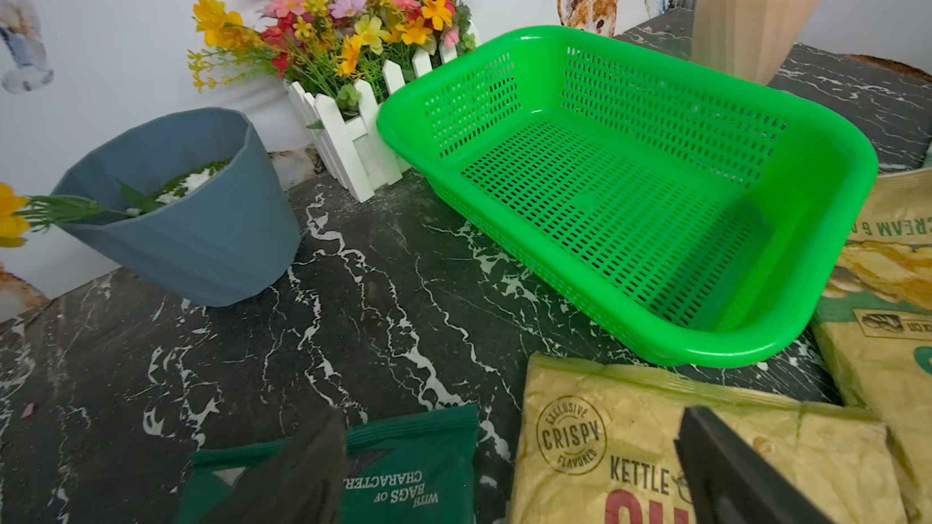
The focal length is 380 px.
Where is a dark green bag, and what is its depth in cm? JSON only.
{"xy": [410, 480], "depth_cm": 22.9}
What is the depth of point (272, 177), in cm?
32.9
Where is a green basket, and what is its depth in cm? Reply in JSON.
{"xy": [717, 347], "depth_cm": 19.2}
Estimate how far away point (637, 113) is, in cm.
42.9
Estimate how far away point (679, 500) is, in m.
0.221
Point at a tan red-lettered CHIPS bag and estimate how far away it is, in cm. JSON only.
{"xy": [596, 467], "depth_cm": 23.0}
